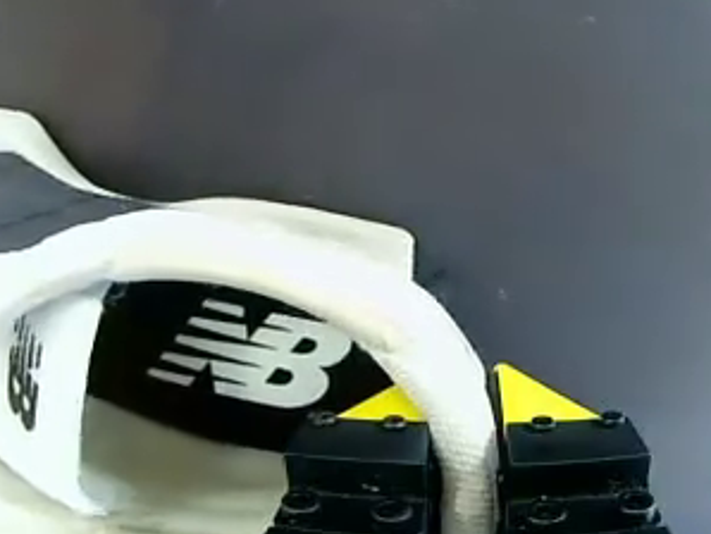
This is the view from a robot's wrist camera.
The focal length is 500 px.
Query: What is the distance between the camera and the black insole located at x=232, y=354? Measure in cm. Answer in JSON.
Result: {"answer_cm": 13.8}
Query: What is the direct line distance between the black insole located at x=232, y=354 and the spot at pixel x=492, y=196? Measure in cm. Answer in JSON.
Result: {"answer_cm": 11.2}
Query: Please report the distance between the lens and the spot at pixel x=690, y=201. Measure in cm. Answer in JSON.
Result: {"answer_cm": 19.7}
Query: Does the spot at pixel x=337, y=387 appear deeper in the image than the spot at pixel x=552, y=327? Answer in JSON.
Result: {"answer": false}
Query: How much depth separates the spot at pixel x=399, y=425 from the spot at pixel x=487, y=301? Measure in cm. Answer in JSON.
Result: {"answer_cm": 9.9}
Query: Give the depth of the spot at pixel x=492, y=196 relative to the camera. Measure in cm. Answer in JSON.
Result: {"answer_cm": 18.6}
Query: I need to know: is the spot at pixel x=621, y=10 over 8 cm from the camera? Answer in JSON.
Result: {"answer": true}
